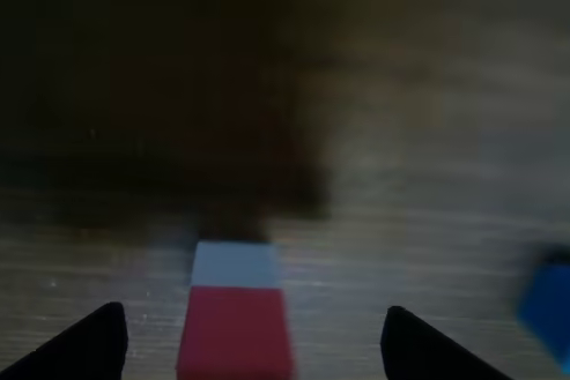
how far is the red cube at (234, 340) away from the gripper tips
13 millimetres.
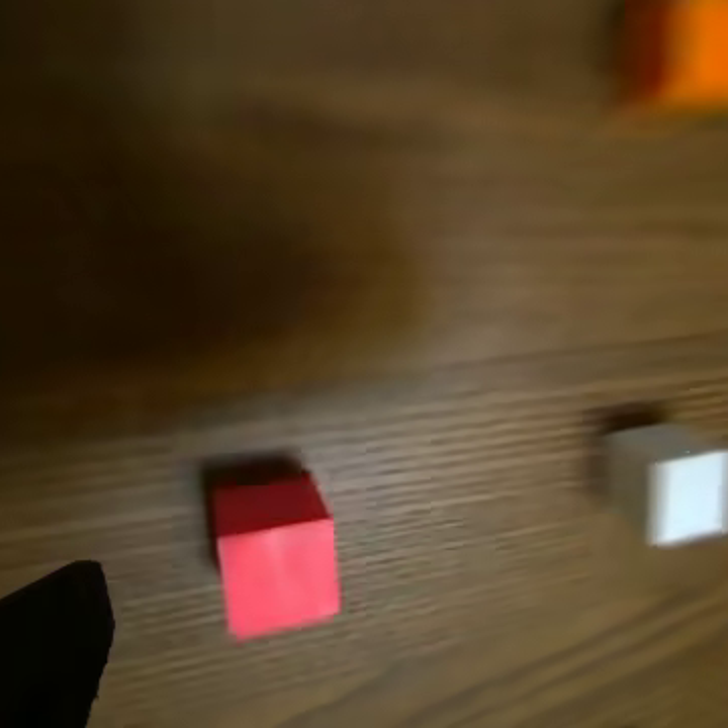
how far is the small orange cube at (704, 47) away from the gripper tips
Options: 142 millimetres | 97 millimetres
142 millimetres
